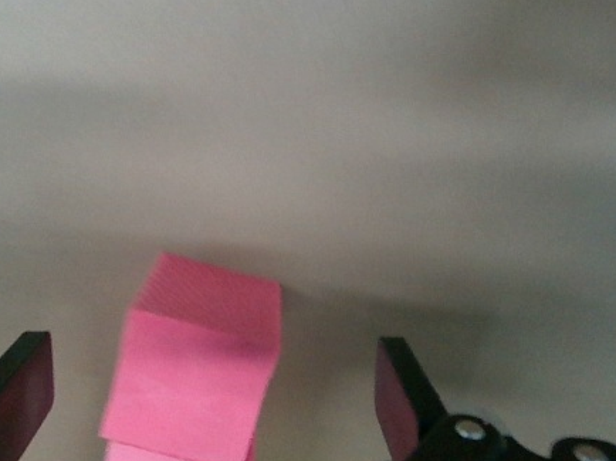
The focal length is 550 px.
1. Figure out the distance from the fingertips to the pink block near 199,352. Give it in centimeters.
roughly 4.9 centimeters
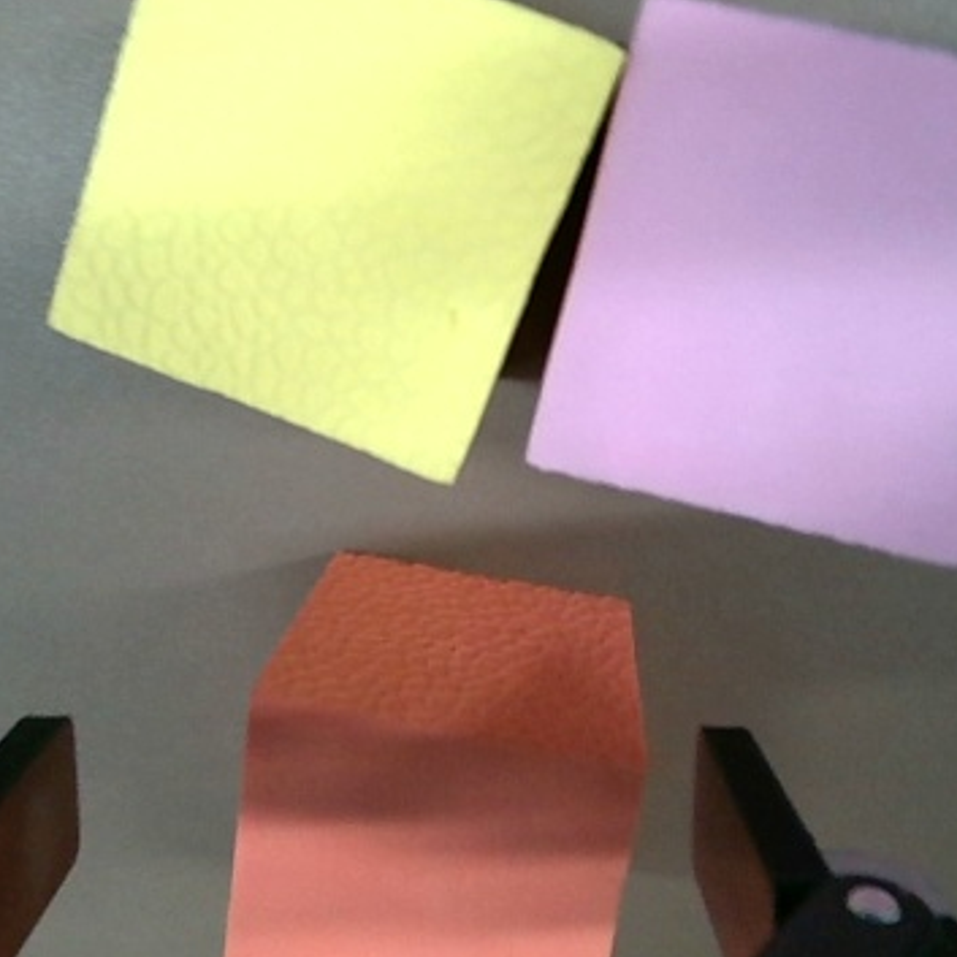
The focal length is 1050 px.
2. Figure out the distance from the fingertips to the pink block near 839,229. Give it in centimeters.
roughly 10.6 centimeters
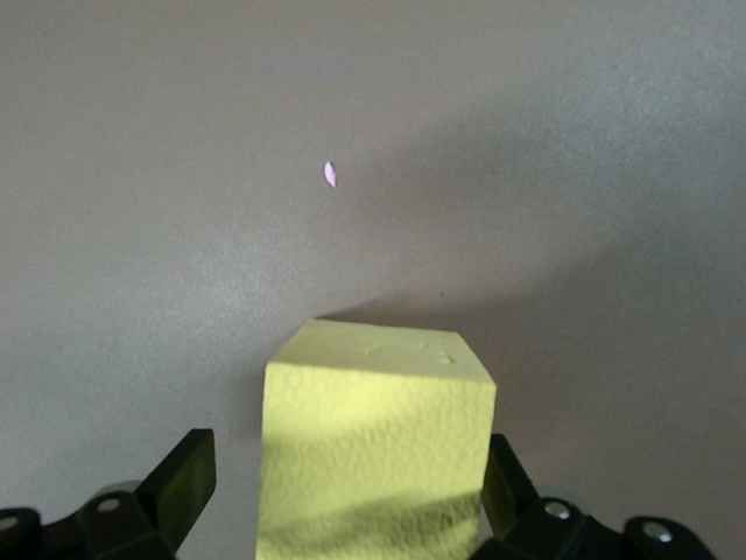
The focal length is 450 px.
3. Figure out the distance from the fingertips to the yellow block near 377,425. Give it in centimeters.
roughly 5.4 centimeters
